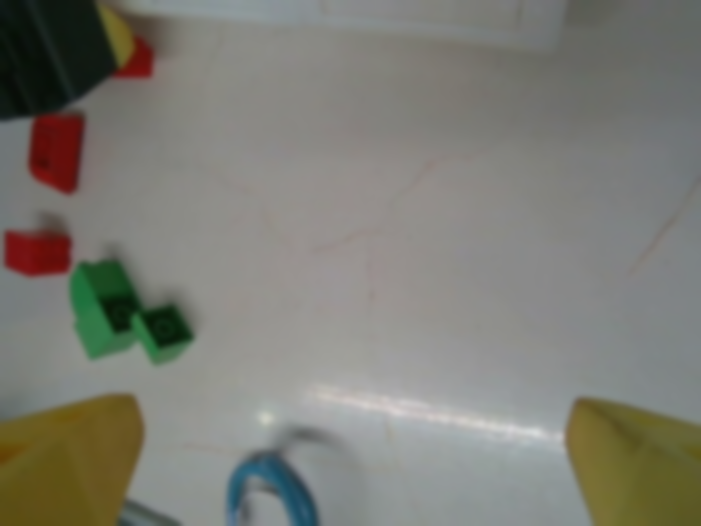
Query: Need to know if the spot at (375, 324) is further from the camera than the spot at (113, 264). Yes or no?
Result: no
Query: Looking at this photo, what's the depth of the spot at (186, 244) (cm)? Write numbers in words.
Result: thirty centimetres
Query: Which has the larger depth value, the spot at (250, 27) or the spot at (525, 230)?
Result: the spot at (250, 27)
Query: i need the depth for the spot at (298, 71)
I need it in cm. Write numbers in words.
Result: twenty-five centimetres
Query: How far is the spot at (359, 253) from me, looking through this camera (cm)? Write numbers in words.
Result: twenty-four centimetres
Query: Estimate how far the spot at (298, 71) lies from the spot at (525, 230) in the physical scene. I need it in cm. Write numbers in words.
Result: sixteen centimetres
